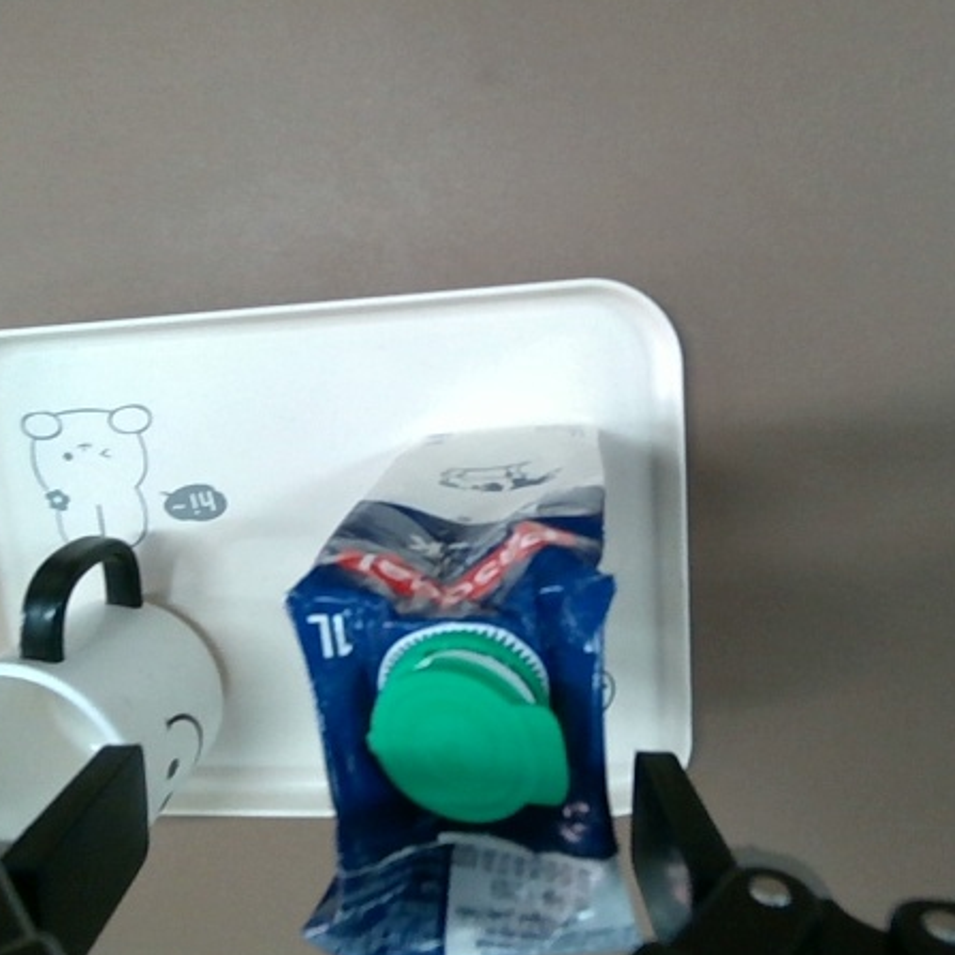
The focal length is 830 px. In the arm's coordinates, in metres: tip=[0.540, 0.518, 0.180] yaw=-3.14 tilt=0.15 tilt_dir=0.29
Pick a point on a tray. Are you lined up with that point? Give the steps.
Tray: at (225, 434)
Going straight down, the gripper lands at: (397, 772)
Error right in the picture ≈ -0.109 m
Error up in the picture ≈ 0.046 m
Picture right, in the arm's axes = (cos(yaw), sin(yaw)) = (cos(-3.14), sin(-3.14)) = (-1.000, -0.002)
Picture up, in the arm's axes = (-sin(yaw), cos(yaw)) = (0.002, -1.000)
Move = error right · picture right + error up · picture up = -0.109 · (-1.000, -0.002) + 0.046 · (0.002, -1.000) = (0.109, -0.046) m
New position = tip + move = (0.540, 0.518) + (0.109, -0.046) = (0.649, 0.472) m
Length of the move = √(0.109² + (-0.046)²) = 0.118 m
Lined up (within 0.02 m)? 0.118 ≥ 0.02, so no
